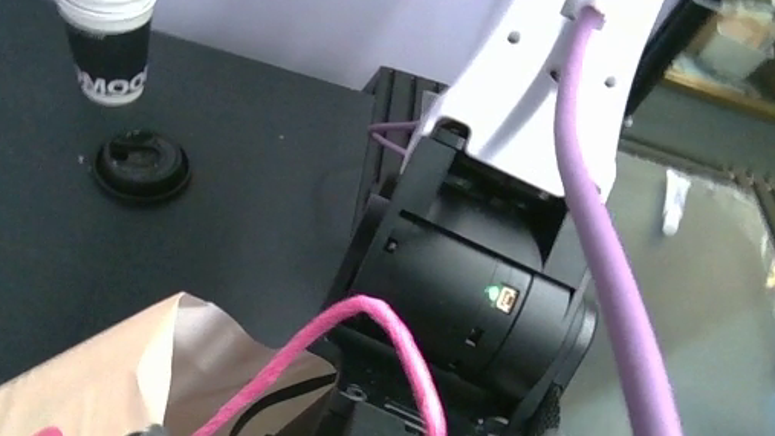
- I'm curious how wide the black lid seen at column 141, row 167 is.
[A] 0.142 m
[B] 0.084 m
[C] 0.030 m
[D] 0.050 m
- [B]
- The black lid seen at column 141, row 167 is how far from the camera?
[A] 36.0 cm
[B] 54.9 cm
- [B]
